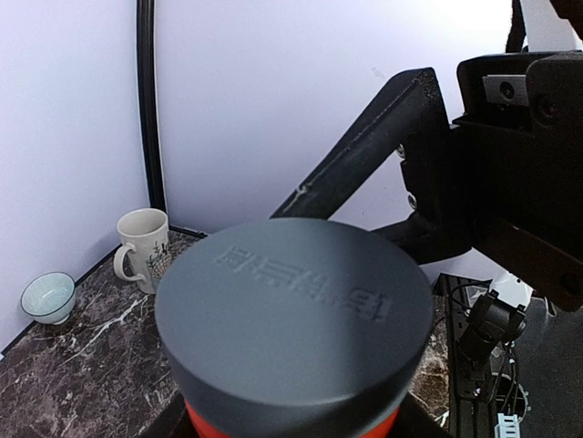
### Of the two, the bowl at (47,297) and the surface at (271,168), which is closest to the camera?
(A) the surface at (271,168) (B) the bowl at (47,297)
(B)

### Tell me the distance from the camera to the mug at (141,248).
(A) 32 cm (B) 48 cm
(B)

### Quick one: the surface at (329,188) or the surface at (310,66), which is farther out from the camera?
(A) the surface at (310,66) (B) the surface at (329,188)
(A)

